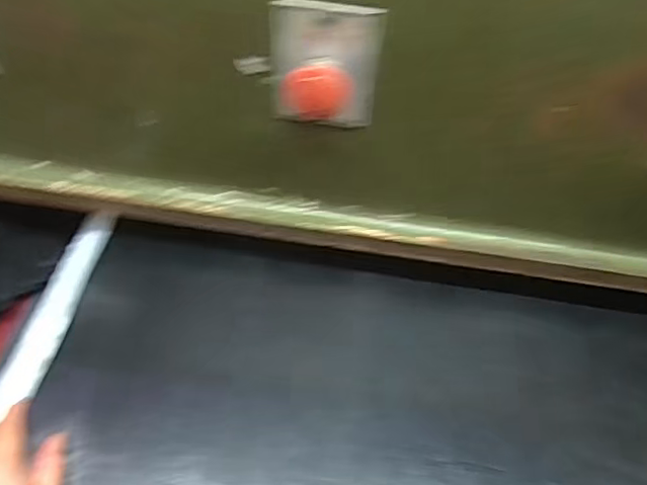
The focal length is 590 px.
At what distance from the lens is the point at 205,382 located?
18.48 inches

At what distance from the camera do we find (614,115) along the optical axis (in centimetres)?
40.5

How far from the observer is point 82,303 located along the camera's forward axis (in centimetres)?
50.9

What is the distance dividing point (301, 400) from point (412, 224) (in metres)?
0.170

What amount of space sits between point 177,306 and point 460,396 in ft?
0.812

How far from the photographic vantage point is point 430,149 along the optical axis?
45.8cm

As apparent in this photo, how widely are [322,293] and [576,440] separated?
0.228 meters

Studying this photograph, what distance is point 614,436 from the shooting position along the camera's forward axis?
458 millimetres

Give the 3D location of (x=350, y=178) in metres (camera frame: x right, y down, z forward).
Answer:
(0.022, -0.052, 0.490)

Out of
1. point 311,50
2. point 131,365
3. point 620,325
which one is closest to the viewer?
point 311,50

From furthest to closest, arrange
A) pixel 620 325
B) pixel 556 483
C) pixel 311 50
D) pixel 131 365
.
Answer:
pixel 620 325 > pixel 131 365 > pixel 556 483 > pixel 311 50

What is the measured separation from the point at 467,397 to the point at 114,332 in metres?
0.294

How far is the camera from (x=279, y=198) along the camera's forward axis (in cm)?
51.2

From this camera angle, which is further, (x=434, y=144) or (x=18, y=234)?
(x=18, y=234)

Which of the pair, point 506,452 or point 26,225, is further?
point 26,225

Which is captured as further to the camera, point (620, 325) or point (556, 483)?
point (620, 325)

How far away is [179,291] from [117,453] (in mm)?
146

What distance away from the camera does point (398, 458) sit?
0.441 meters

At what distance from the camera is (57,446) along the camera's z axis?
1.374 ft

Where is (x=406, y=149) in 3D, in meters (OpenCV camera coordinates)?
(0.064, -0.071, 0.464)

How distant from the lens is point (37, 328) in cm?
49.4

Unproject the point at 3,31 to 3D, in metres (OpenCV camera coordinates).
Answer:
(-0.231, -0.151, 0.425)

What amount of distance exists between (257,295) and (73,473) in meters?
0.198
